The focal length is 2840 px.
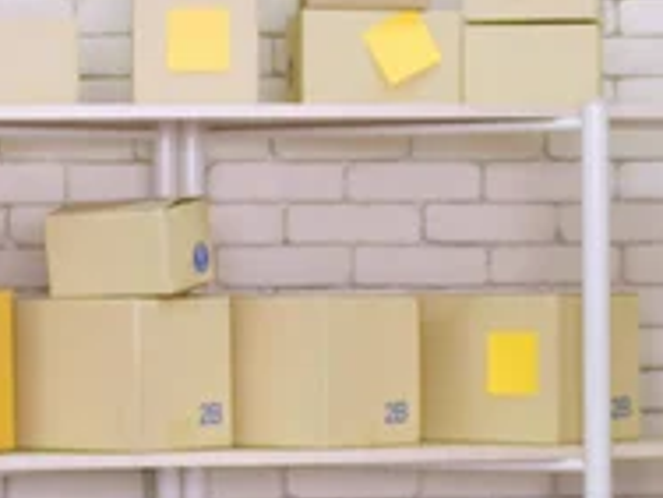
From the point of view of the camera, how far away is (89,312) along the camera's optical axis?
4.45 m

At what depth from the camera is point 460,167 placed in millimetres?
4953

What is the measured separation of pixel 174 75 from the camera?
4.47 meters

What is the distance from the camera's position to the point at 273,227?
4.93 metres

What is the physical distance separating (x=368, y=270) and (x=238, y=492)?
0.44m

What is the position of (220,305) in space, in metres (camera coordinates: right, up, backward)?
(-0.17, -0.09, -4.46)

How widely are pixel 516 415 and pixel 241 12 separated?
77 centimetres

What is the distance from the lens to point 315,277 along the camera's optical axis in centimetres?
493

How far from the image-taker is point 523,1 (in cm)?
449

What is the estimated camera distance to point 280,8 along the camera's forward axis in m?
4.90

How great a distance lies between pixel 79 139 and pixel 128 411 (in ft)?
2.05

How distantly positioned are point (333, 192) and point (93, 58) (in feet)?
1.53

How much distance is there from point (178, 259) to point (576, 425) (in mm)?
698

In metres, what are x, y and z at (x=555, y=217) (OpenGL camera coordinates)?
(0.39, 0.06, -4.96)

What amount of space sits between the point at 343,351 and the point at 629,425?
49cm

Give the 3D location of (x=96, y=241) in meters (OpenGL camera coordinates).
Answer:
(-0.36, 0.01, -4.46)

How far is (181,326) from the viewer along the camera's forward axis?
4.44 metres

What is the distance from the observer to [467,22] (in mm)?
4502
